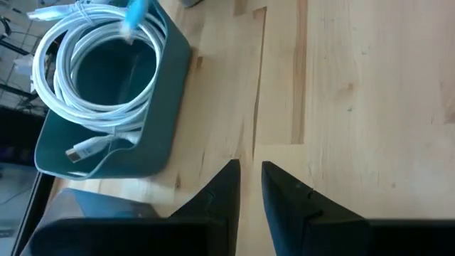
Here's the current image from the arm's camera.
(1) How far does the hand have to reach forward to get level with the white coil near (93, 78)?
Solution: 0.209 meters
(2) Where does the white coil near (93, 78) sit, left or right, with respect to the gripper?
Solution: left
